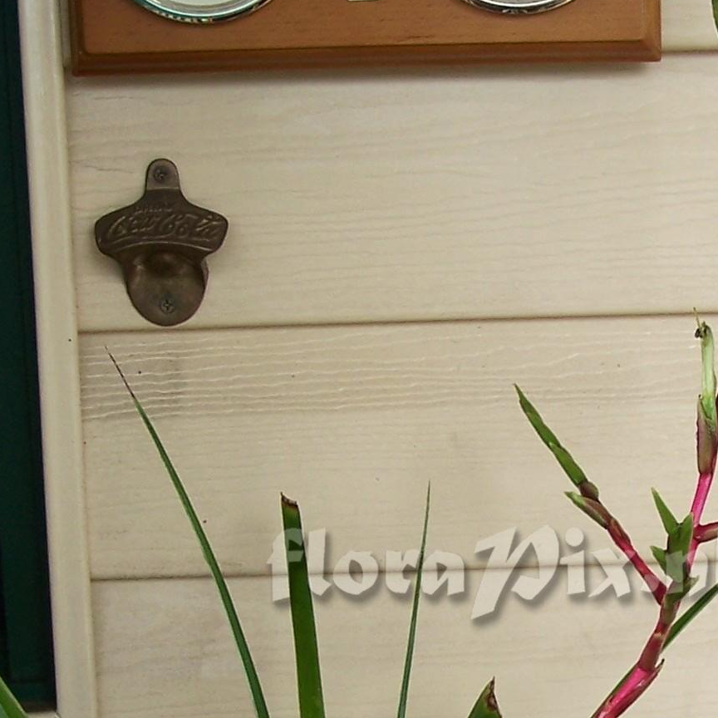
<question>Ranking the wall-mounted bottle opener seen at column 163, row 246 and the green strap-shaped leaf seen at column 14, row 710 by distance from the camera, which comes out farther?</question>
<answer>The wall-mounted bottle opener</answer>
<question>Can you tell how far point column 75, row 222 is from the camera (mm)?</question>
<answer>814 millimeters</answer>
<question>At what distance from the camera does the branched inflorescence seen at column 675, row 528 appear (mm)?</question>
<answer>634 millimeters</answer>
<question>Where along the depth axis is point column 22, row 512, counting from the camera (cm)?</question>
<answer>84.4 centimeters</answer>
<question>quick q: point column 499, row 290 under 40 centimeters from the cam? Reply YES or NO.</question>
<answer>NO</answer>
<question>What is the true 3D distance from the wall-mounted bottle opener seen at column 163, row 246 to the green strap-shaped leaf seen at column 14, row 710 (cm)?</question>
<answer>27.2 centimeters</answer>
